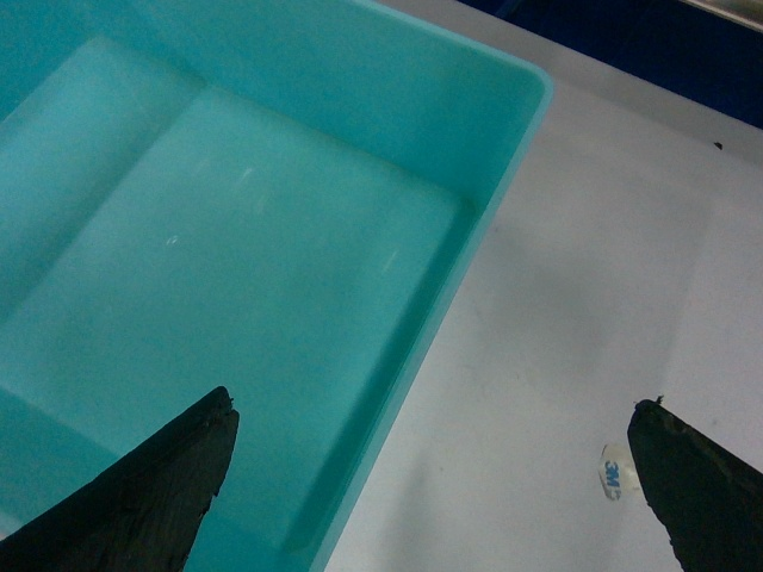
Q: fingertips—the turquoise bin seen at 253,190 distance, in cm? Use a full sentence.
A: The turquoise bin seen at 253,190 sits 23.0 cm from the gripper's fingertips.
